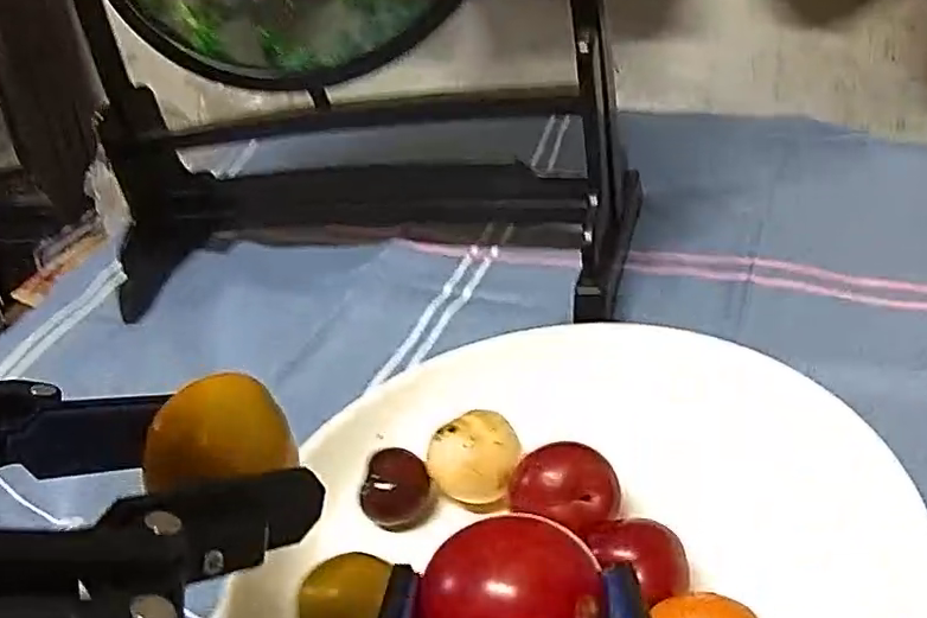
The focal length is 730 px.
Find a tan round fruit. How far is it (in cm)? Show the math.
Pixel: (471, 458)
Edges: (435, 482), (517, 437)
Apparent size = √((517 − 435)² + (482 − 437)²) = 94 px
Real size ≈ 3.6 cm
Depth = focal length × real size ÷ apparent size = 730 × 3.6 ÷ 94 = 28.0 cm
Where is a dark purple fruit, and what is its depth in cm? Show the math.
Pixel: (398, 496)
Edges: (386, 528), (411, 452)
Apparent size = √((411 − 386)² + (528 − 452)²) = 80 px
Real size ≈ 3.2 cm
Depth = focal length × real size ÷ apparent size = 730 × 3.2 ÷ 80 = 29.2 cm
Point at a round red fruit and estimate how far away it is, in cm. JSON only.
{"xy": [511, 603], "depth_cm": 10.4}
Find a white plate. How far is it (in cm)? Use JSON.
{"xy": [794, 513], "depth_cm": 26.3}
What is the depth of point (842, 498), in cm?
25.4
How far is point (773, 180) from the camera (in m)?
0.442
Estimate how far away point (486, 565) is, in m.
0.108
